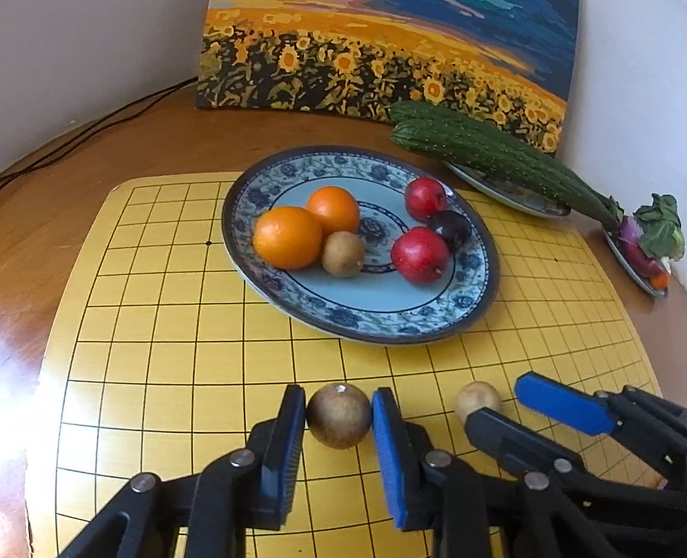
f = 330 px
[request] which is nearer, the mat located at x=146, y=353 or the kiwi located at x=338, y=415
[reply] the kiwi
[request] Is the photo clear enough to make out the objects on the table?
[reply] Yes, the scene is well lit and mostly clear, with a bright glare at the left edge.
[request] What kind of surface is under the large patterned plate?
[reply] It is a yellow board marked with a grid of dark lines, lying on a brown wooden table.
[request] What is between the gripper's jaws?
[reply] A round brown object
